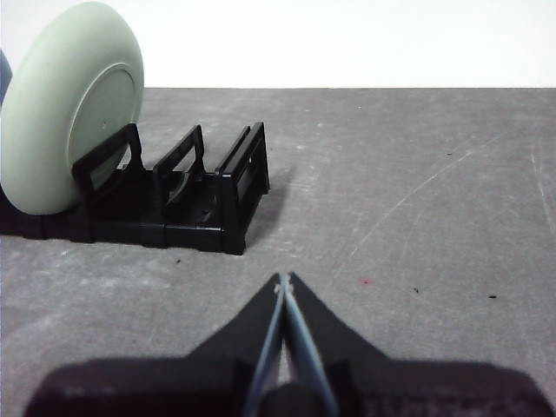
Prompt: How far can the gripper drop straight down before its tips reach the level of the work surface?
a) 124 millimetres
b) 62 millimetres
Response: a

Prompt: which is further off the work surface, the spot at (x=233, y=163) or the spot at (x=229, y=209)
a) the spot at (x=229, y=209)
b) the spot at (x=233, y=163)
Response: b

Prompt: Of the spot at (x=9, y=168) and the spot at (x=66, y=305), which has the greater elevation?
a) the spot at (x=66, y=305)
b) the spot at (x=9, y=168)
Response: b

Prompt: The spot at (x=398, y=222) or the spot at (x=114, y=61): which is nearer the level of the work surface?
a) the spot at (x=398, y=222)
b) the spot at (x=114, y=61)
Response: a

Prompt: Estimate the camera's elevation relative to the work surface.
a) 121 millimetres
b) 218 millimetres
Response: b

